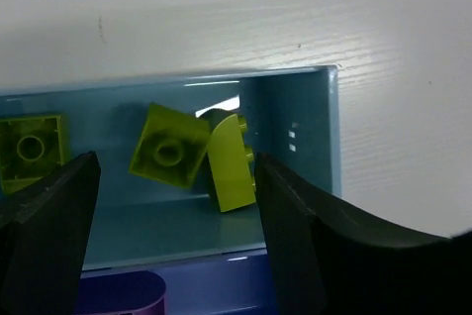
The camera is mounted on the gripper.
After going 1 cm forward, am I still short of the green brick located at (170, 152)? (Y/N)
Y.
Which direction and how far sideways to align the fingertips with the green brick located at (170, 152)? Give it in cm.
0.4 cm to the left, roughly.
